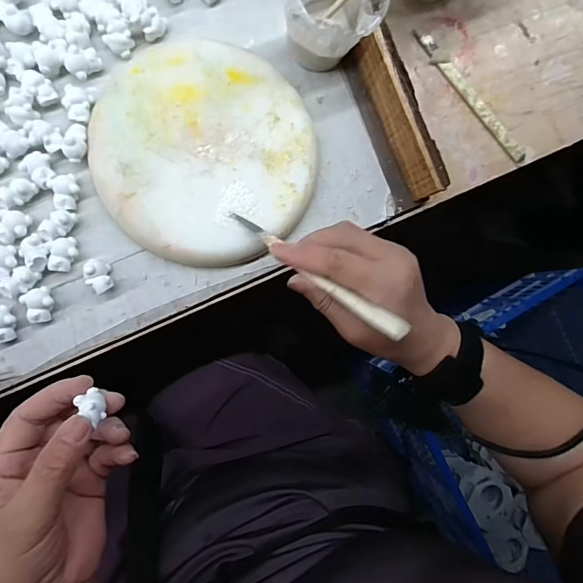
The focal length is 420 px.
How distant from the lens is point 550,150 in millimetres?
384

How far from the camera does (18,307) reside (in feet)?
0.987

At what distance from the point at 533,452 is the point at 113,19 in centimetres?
44.7

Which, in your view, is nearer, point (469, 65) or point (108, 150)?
point (108, 150)

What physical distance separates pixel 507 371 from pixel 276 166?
0.787 feet

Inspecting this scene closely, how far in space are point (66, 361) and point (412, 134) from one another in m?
0.308

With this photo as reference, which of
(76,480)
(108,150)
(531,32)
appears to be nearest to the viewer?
(76,480)

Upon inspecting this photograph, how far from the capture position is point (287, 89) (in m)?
0.319

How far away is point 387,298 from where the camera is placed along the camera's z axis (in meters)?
0.266

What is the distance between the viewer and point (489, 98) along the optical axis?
37.5 cm

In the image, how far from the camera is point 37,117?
0.991ft

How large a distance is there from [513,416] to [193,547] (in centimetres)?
28.7

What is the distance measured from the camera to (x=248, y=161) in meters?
0.315

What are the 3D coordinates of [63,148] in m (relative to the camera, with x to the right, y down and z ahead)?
(-0.160, -0.100, 0.296)

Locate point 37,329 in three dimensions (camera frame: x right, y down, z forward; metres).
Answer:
(-0.185, 0.027, 0.307)

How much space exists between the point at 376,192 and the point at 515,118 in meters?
0.152

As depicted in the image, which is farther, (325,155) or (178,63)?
(325,155)

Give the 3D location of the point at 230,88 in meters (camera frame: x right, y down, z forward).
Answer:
(-0.045, -0.150, 0.312)

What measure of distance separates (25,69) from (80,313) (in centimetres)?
17.6

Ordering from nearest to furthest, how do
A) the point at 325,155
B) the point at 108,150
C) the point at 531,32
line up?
the point at 108,150
the point at 325,155
the point at 531,32

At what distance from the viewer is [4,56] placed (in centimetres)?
29.1

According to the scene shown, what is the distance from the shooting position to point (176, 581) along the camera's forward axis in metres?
0.346

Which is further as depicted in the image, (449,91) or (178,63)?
(449,91)
